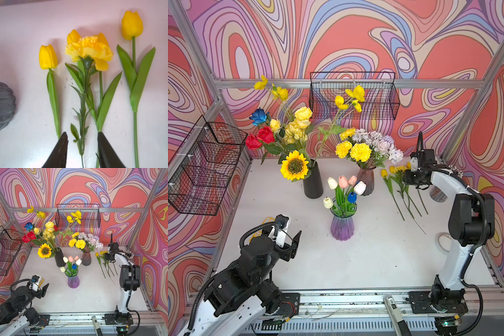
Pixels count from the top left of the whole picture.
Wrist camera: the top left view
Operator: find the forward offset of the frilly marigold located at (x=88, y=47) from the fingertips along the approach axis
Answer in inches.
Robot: 2.7 in forward.
